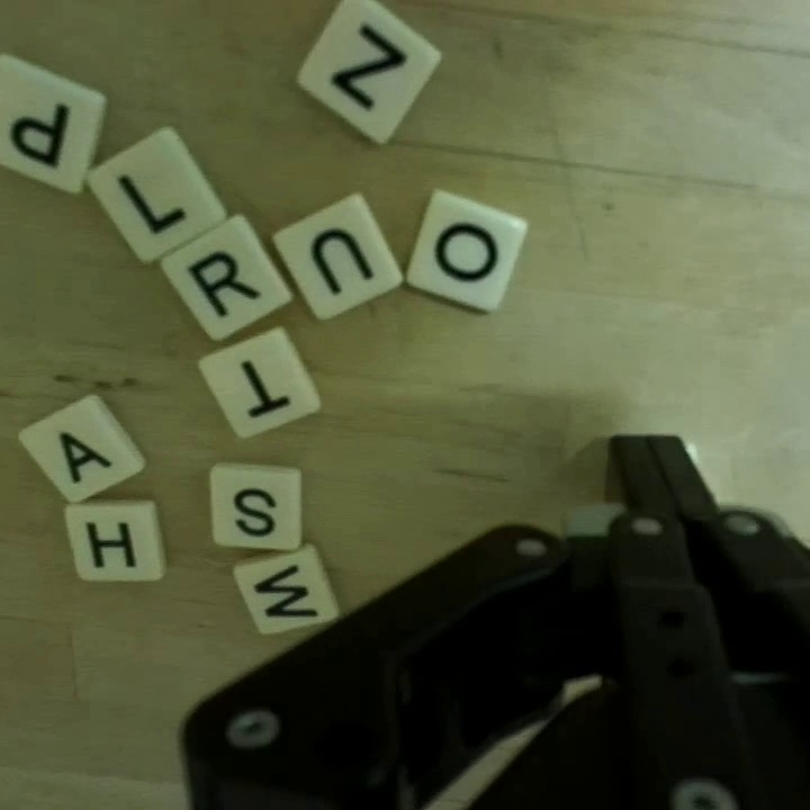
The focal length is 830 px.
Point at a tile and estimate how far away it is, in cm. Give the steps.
Position in the image: (43, 108)
Endpoints: (20, 172), (58, 76)
Size in pixels = sqrt((58 - 20)^2 + (172 - 76)^2) = 103 px
Real size ≈ 1.9 cm
Depth = focal length * real size / size in pixels = 830 * 1.9 / 103 = 15.3 cm
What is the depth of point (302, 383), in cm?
16.6
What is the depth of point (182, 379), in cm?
17.0
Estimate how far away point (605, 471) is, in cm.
17.5
